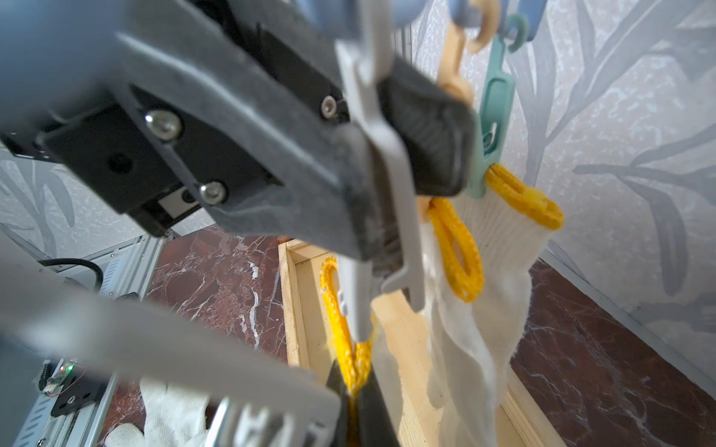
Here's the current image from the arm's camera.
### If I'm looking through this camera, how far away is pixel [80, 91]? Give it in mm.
61

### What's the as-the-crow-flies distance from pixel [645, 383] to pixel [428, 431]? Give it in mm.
244

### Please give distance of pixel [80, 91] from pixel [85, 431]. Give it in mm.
530

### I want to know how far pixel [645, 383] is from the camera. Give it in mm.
277

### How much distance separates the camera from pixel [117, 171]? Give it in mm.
78

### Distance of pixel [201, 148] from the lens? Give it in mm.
72

